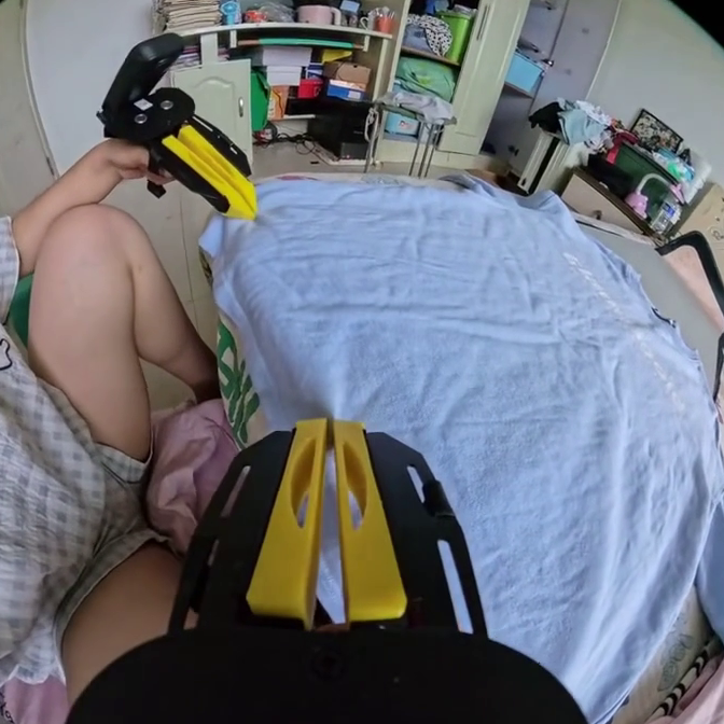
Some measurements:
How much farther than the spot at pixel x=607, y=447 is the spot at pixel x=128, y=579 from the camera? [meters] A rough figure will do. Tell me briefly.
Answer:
The spot at pixel x=128, y=579 is 0.04 m farther back.
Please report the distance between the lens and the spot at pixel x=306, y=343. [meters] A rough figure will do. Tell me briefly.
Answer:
I'd estimate 0.22 m.
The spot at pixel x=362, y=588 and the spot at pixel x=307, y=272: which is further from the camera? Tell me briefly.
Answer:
It would be the spot at pixel x=307, y=272.
